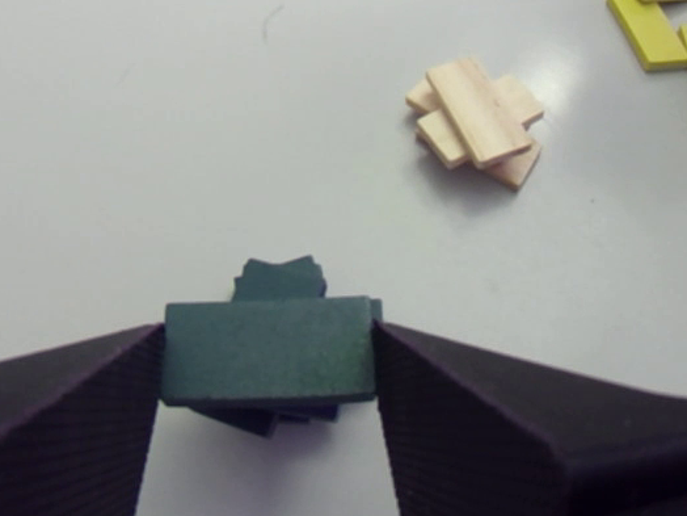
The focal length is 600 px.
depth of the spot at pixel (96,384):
9.0 cm
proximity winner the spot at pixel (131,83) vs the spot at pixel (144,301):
the spot at pixel (144,301)
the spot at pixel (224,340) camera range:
14.1 cm
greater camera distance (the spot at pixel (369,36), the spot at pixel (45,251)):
the spot at pixel (369,36)
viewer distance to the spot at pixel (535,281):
17.4 cm
